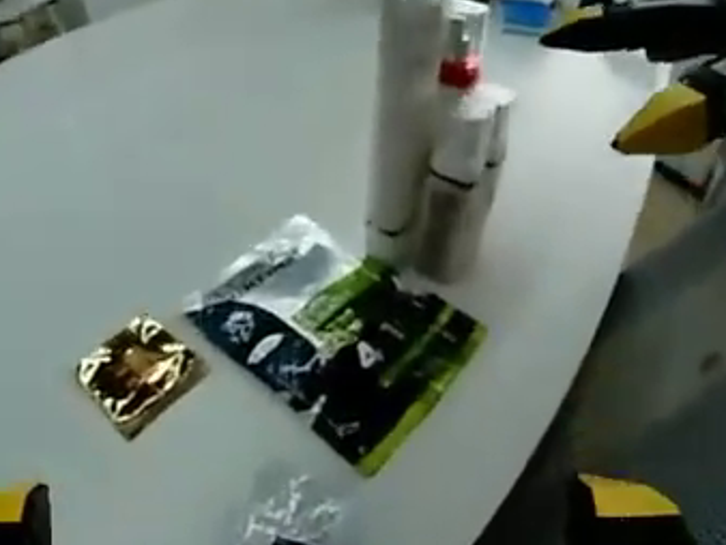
In camera coordinates, the spot at (254, 125) has a depth of 0.434 m.
The spot at (175, 288) sits 0.280 m from the camera.
Of the spot at (617, 61) and the spot at (587, 20), the lower depth value goes to the spot at (587, 20).
The range from the camera to the gold foil packet near (138, 374) is 0.233 m.
The spot at (617, 470) is at a depth of 0.214 m.
The image puts the spot at (271, 419) at a depth of 0.224 m.
Seen from the camera, the spot at (142, 192) lies at a depth of 0.352 m.
